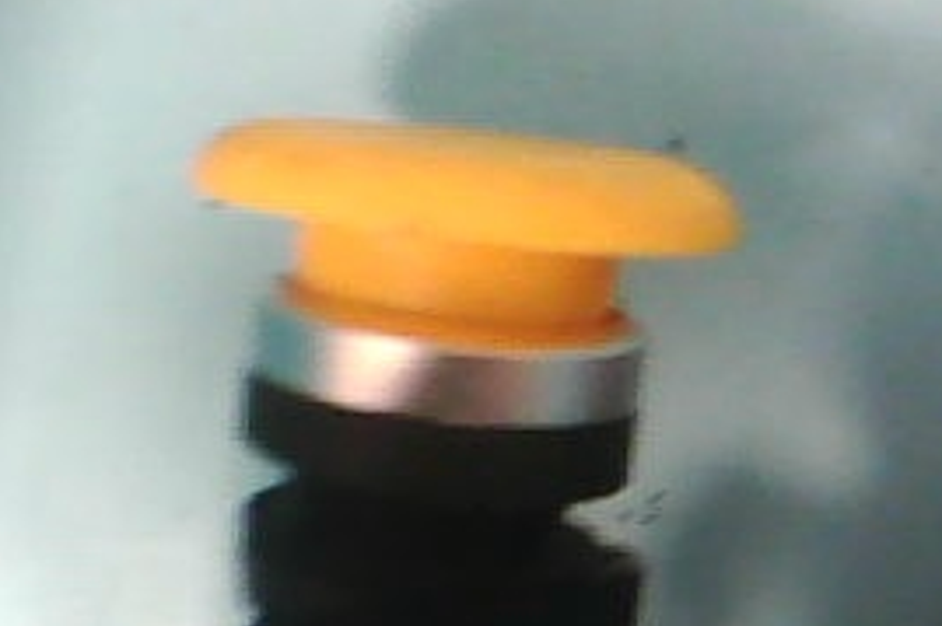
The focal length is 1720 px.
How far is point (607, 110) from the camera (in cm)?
16.5
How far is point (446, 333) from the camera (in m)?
0.125
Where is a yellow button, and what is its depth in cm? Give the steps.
Pixel: (439, 232)
Endpoints: (455, 336), (473, 130)
Span in the image = sqrt((473 - 455)**2 + (336 - 130)**2) = 207 px
Actual span ~ 1.6 cm
Distance = focal length * actual span / span in the image = 1720 * 1.6 / 207 = 13.3 cm
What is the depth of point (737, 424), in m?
0.168
